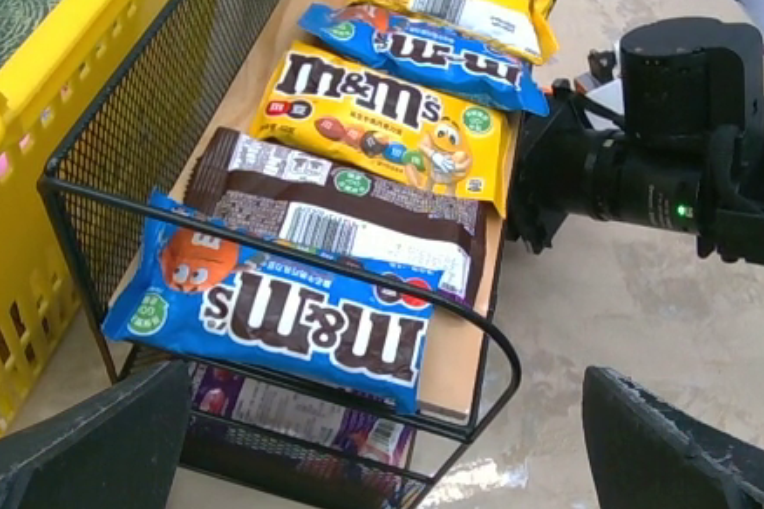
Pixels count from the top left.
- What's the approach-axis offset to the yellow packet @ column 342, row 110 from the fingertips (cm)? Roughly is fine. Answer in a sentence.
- Measured along the approach axis, the fingertips are short of the yellow packet @ column 342, row 110 by 19cm.
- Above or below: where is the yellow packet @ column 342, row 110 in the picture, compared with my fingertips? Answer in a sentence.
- The yellow packet @ column 342, row 110 appears above the fingertips in the picture.
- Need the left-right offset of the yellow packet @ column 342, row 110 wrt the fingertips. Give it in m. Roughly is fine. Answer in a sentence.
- Taken left-right from the claw, the yellow packet @ column 342, row 110 is located 0.03m left.
